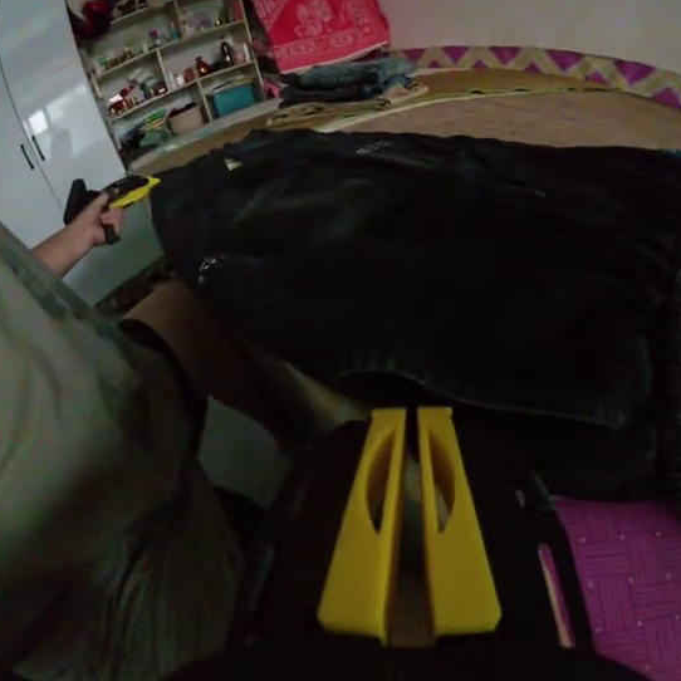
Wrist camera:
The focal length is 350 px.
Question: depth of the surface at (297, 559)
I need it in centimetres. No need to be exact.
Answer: 6

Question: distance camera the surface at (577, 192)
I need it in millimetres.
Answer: 365

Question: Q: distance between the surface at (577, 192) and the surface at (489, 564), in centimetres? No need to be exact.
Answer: 47

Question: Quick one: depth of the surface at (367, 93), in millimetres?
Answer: 1061

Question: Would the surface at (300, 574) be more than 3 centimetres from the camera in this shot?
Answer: Yes

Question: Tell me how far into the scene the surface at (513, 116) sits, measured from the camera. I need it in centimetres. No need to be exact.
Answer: 85

